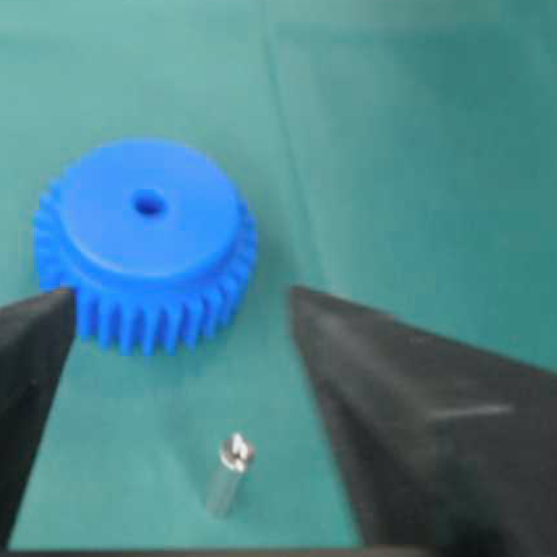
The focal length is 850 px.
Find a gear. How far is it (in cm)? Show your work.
Pixel: (146, 244)
Opposite edges: (76, 162), (216, 332)
Apparent size = √((216 − 76)² + (332 − 162)²) = 220 px
True size ≈ 8.5 cm
Depth = focal length × true size ÷ apparent size = 850 × 8.5 ÷ 220 = 32.8 cm
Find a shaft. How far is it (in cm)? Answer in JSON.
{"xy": [227, 474], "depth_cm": 26.4}
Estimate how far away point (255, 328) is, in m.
0.339
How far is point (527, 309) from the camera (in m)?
0.357
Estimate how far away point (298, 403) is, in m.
0.321
